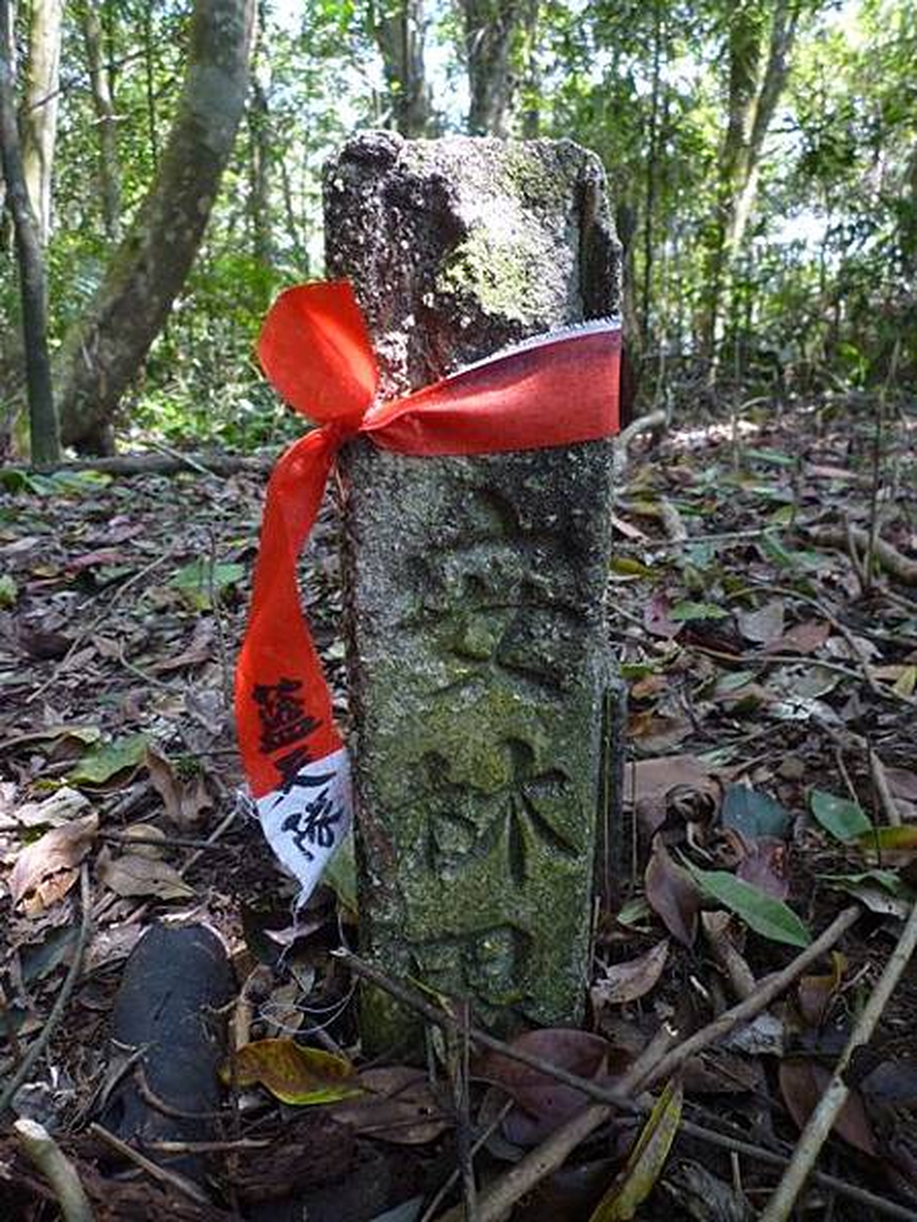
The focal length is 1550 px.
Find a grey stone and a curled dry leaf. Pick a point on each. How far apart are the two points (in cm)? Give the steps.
Grey stone: at (473, 585), depth ≈ 67.5 cm
Curled dry leaf: at (545, 1088), depth ≈ 67.9 cm
Gap across the image ≈ 22.3 cm
Depth gap = 67.9 - 67.5 = 0.4 cm
Distance = √(gap across the image² + depth gap²) = √(22.3² + 0.4²) = 22.3 cm
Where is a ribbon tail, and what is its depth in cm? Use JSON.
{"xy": [290, 683], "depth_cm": 68.6}
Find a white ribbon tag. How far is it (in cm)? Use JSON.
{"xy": [310, 817], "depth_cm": 70.0}
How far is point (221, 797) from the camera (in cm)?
92.8
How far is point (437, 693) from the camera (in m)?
0.677
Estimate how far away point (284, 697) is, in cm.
68.8
